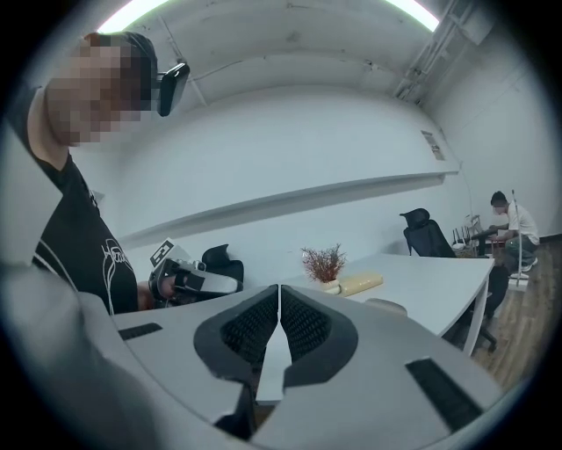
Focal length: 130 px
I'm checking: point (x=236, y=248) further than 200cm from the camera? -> nope
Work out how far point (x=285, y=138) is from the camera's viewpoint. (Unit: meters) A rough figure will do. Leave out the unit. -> 1.17
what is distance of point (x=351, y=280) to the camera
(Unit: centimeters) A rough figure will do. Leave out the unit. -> 61
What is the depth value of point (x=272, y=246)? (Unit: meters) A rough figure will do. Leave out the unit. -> 1.16
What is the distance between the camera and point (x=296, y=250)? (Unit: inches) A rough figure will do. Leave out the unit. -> 45
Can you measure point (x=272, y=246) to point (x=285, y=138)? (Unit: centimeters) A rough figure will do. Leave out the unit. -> 104
